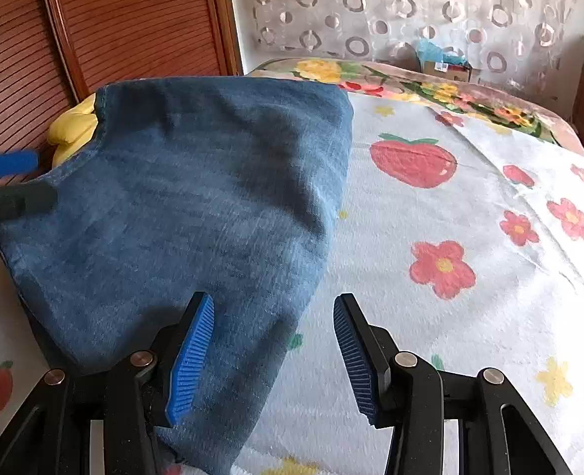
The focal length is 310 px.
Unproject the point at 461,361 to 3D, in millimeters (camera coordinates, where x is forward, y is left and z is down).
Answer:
(197, -127, 92)

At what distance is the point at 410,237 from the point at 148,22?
96.8 centimetres

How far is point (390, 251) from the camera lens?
26.9 cm

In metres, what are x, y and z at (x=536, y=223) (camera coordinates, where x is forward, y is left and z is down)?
(0.274, -0.277, -0.013)

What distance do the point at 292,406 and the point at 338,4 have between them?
2.204 meters

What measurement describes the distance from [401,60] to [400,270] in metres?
2.019

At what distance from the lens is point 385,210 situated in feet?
0.996

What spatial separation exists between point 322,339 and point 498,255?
18.8 cm

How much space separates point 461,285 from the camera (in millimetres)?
240

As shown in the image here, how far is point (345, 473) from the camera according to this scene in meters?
0.153

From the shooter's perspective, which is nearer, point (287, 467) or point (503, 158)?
point (287, 467)

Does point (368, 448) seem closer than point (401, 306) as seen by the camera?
Yes

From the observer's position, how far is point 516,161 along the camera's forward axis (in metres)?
0.350

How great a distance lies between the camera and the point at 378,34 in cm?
168.6

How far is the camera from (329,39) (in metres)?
1.849

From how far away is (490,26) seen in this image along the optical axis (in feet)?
4.312

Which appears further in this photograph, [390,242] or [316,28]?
[316,28]
